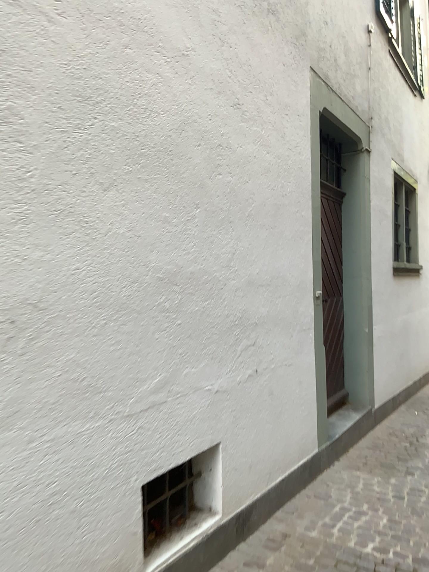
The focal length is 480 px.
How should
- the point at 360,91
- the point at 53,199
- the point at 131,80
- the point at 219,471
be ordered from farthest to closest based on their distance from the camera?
the point at 360,91, the point at 219,471, the point at 131,80, the point at 53,199

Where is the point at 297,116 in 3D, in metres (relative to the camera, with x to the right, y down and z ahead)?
(0.61, -1.20, 3.50)

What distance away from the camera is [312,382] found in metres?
3.63

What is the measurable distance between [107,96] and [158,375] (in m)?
1.18

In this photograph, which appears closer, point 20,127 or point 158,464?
point 20,127

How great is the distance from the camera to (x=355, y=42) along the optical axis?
480cm

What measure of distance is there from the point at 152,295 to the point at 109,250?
0.31 metres

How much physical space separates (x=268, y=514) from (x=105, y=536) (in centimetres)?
144

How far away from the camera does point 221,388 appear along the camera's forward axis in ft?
8.38

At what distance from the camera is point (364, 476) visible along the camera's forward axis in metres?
3.66

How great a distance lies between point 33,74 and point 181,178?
858mm

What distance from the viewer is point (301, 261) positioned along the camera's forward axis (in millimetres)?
3498

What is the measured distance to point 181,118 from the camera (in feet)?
7.52

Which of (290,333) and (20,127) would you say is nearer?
(20,127)

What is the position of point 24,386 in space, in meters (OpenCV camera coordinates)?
(-0.61, 0.34, 1.53)

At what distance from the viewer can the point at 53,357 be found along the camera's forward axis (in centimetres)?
163

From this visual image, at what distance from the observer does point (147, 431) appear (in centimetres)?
204

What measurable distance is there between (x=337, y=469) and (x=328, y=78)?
3.25m

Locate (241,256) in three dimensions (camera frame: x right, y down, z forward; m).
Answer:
(0.16, -0.13, 2.77)

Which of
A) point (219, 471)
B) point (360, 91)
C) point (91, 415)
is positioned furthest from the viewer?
point (360, 91)

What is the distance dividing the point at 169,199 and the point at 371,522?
2302 millimetres

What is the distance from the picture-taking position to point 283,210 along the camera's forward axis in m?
3.26
